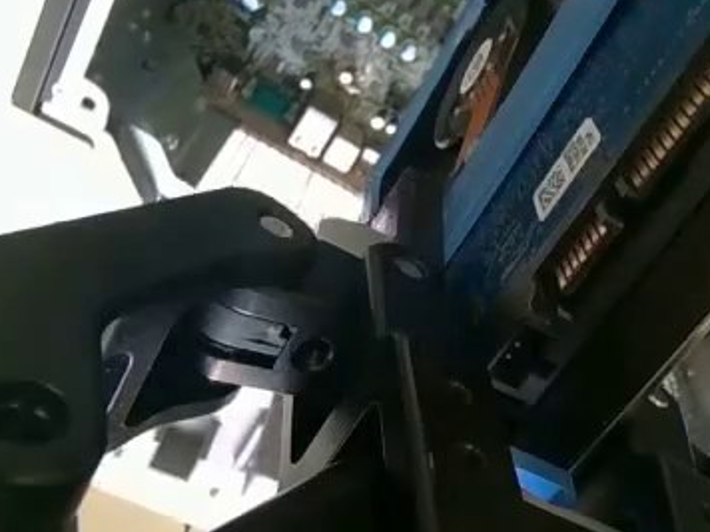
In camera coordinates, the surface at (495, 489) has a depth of 8 cm.
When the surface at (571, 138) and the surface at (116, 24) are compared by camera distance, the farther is the surface at (116, 24).
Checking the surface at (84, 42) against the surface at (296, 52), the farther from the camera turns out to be the surface at (296, 52).
